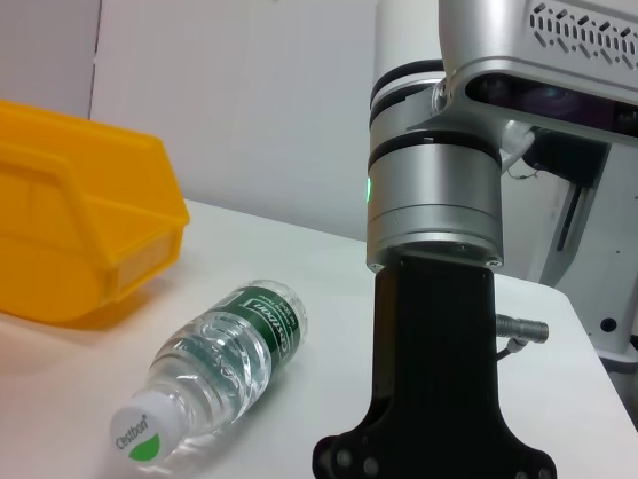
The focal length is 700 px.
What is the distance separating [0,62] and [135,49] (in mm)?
199

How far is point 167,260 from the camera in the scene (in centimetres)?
54.4

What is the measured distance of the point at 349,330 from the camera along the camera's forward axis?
56.7cm

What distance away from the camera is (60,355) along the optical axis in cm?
44.0

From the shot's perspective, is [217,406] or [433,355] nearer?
[433,355]

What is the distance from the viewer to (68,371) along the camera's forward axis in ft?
1.390

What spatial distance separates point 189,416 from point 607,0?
0.251 metres

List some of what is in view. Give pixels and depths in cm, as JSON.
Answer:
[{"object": "yellow trash can", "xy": [58, 244], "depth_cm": 44.6}]

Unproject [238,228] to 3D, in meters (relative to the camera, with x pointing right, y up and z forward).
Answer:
(-0.090, 0.012, 0.785)

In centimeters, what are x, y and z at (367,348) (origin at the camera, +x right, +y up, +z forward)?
(3.7, -8.5, 53.9)

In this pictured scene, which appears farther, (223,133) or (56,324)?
(223,133)

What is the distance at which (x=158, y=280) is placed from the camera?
59.1 centimetres

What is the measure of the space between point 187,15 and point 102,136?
1.065ft

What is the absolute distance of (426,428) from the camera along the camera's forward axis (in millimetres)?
237

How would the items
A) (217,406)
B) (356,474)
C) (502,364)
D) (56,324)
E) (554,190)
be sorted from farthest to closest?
(554,190)
(502,364)
(56,324)
(217,406)
(356,474)

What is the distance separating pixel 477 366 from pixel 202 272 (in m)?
0.416

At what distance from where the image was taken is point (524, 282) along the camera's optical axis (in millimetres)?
794

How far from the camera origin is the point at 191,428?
1.121ft
